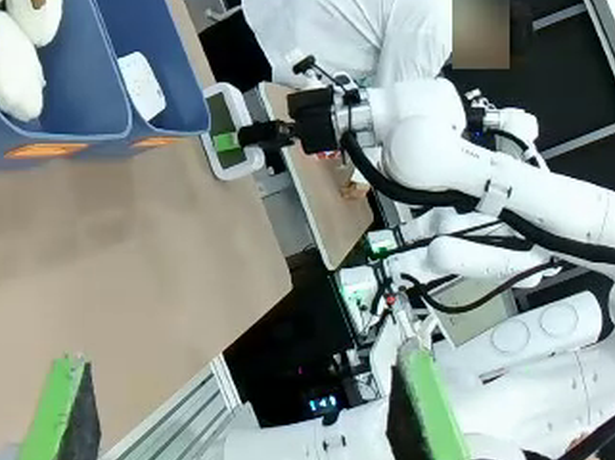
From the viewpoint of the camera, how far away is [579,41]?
4.177 metres

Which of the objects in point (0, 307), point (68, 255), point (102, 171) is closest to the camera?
point (0, 307)

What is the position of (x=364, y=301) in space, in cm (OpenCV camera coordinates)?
(18.0, 22.4, 215.3)

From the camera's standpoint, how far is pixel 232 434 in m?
1.022

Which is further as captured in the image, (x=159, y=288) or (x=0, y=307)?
(x=159, y=288)

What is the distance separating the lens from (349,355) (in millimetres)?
2050

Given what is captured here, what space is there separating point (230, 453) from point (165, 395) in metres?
0.391

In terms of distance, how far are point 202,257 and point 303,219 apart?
1.237 metres

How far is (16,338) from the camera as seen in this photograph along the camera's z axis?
0.467 metres

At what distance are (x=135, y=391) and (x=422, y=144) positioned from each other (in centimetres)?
45.3

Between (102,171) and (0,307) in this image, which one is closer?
(0,307)

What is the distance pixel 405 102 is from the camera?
90.3 cm

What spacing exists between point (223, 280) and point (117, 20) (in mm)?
351

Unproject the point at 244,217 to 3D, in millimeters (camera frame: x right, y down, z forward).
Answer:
(-95, -19, 1051)

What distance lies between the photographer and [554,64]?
13.911 ft

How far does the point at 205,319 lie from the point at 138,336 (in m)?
0.162

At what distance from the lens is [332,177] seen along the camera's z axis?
7.913 feet

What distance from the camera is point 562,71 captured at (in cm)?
423.1

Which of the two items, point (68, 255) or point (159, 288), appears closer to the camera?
point (68, 255)

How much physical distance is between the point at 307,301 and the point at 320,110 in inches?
47.54

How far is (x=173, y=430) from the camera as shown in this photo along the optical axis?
0.903m

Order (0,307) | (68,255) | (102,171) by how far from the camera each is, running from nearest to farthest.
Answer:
(0,307)
(68,255)
(102,171)

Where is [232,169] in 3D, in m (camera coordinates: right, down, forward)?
(-0.108, -0.087, 1.002)
